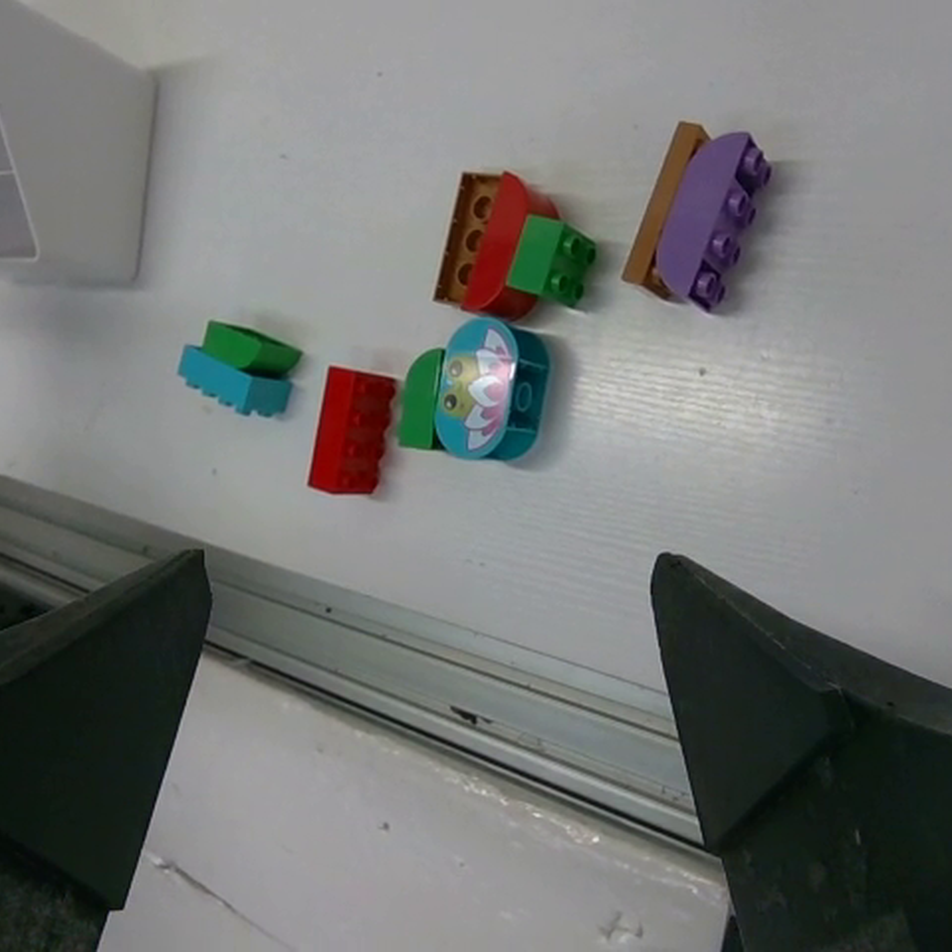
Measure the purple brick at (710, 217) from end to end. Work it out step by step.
Physical span ≈ 6.2 cm
Opposite edges: (680, 296), (742, 133)
Apparent span = sqrt((742 - 680)^2 + (296 - 133)^2) = 174 px
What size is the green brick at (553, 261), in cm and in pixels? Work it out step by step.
Physical span ≈ 2.9 cm
Opposite edges: (543, 293), (565, 225)
Apparent span = sqrt((565 - 543)^2 + (293 - 225)^2) = 71 px
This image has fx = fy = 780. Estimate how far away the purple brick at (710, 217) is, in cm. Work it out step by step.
Depth = focal length * physical span / apparent span = 780 * 6.2 / 174 = 27.8 cm
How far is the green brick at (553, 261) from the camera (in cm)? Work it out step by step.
Depth = focal length * physical span / apparent span = 780 * 2.9 / 71 = 31.9 cm
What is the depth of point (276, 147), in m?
0.461
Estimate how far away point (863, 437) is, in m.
0.287
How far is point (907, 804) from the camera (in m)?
0.063
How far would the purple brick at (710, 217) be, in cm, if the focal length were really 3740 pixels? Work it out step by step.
Depth = focal length * physical span / apparent span = 3740 * 6.2 / 174 = 133.3 cm
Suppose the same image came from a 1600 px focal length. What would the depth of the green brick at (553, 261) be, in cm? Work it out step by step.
Depth = focal length * physical span / apparent span = 1600 * 2.9 / 71 = 65.4 cm
